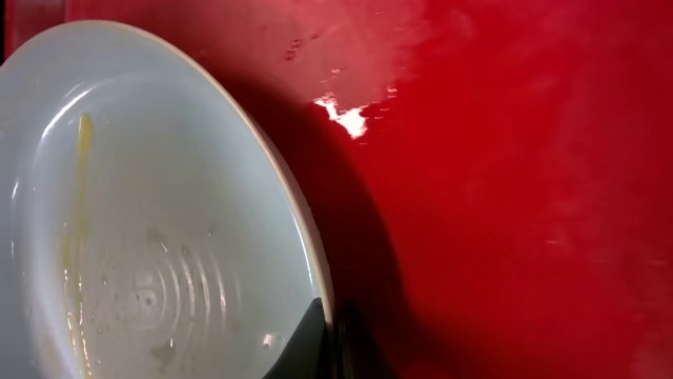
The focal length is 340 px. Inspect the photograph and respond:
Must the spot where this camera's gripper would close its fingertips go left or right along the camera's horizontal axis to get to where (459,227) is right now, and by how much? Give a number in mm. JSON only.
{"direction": "right", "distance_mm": 31}

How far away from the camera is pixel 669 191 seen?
0.216ft

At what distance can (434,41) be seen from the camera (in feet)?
0.268

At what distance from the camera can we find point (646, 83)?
0.065 meters

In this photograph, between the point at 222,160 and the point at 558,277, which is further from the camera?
the point at 222,160

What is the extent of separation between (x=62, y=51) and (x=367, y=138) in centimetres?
12.2

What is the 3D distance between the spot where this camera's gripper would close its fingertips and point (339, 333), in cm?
1.5

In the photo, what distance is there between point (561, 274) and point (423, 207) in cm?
3.3

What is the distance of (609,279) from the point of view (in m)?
0.072

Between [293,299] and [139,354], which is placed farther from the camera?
[139,354]

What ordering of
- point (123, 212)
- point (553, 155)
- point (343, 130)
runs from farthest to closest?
1. point (123, 212)
2. point (343, 130)
3. point (553, 155)

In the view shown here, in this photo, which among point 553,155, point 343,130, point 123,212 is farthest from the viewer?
point 123,212

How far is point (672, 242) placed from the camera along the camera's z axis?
2.62 inches

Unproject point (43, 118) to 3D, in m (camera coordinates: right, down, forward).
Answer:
(-0.125, -0.030, 0.145)

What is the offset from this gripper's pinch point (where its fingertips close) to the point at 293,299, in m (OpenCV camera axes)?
(-0.012, -0.001, 0.010)

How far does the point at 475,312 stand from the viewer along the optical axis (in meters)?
0.085

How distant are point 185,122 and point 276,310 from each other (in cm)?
6.9

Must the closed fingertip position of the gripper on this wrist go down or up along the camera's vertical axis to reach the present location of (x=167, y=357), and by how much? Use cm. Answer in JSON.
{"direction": "down", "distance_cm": 3.1}

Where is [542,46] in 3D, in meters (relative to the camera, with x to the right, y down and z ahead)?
(0.045, -0.030, 0.072)

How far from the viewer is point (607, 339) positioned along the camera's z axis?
2.88 inches

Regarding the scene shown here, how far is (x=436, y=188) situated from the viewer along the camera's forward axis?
0.086m

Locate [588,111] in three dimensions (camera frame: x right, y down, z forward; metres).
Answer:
(0.053, -0.016, 0.070)

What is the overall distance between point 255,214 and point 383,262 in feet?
0.141

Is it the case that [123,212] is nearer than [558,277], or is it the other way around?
[558,277]

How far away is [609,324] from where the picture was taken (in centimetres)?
7.3

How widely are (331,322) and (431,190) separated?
40mm

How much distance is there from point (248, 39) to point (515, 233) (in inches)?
3.68
